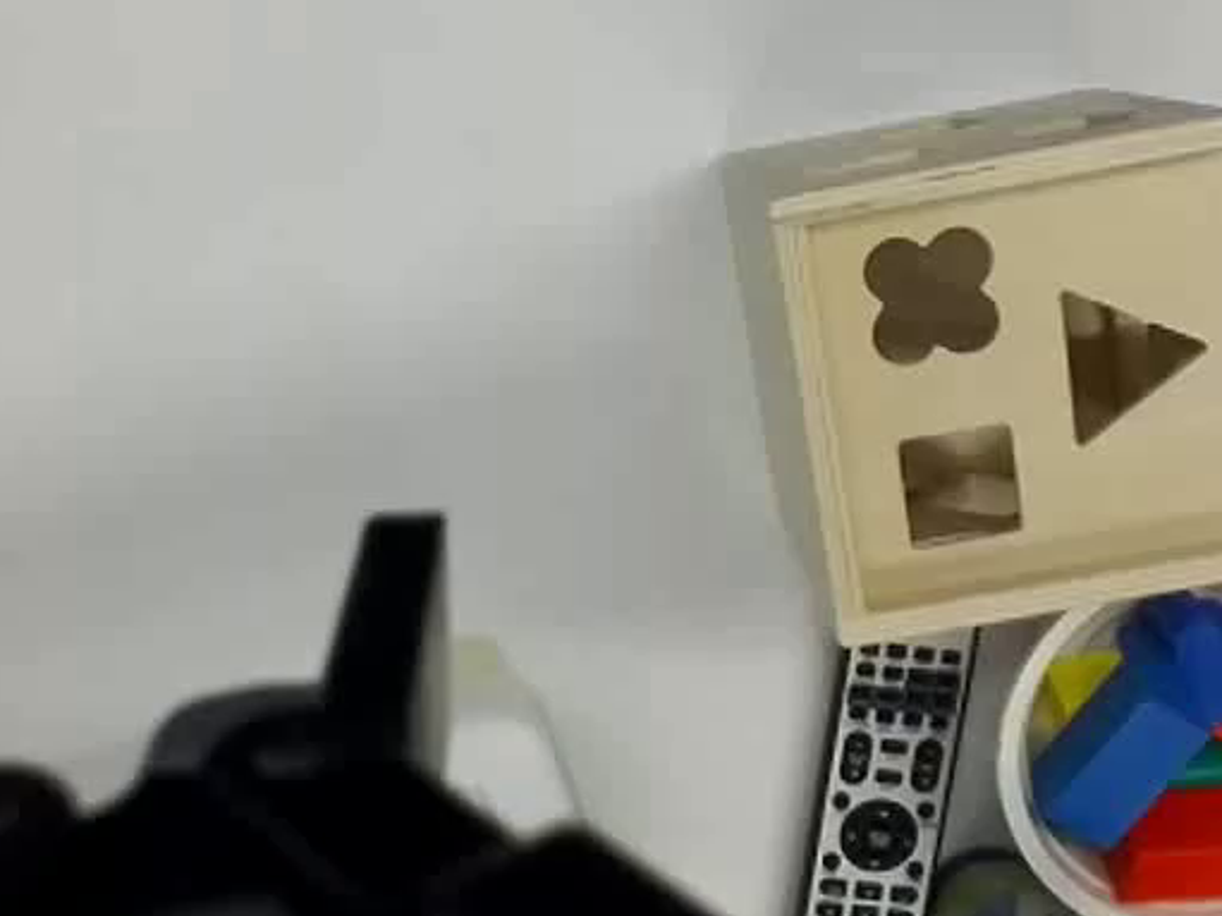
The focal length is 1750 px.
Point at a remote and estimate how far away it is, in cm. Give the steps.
Position in the image: (897, 716)
Edges: (818, 797), (943, 819)
Apparent size = √((943 - 818)² + (819 - 797)²) = 127 px
Actual size ≈ 5.0 cm
Depth = focal length × actual size / apparent size = 1750 × 5.0 / 127 = 68.9 cm
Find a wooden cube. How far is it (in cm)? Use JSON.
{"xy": [1005, 321], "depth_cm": 53.7}
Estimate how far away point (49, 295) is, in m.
0.646
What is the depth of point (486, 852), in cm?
9.7
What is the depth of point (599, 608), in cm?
67.8
